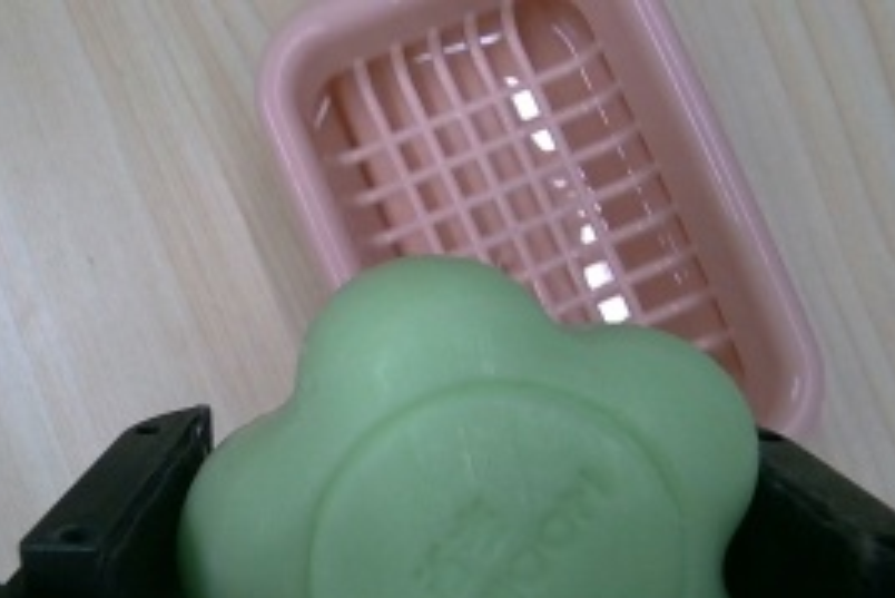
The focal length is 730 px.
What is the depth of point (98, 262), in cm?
17.5
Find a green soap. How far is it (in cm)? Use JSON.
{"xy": [459, 526], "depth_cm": 6.6}
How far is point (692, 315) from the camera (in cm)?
15.6
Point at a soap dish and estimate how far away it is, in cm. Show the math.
Pixel: (495, 131)
Opposite edges: (265, 68), (767, 232)
Span in the image = sqrt((767 - 265)^2 + (232 - 68)^2) = 528 px
Actual span ≈ 10.2 cm
Distance = focal length * actual span / span in the image = 730 * 10.2 / 528 = 14.1 cm
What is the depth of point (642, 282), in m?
0.158
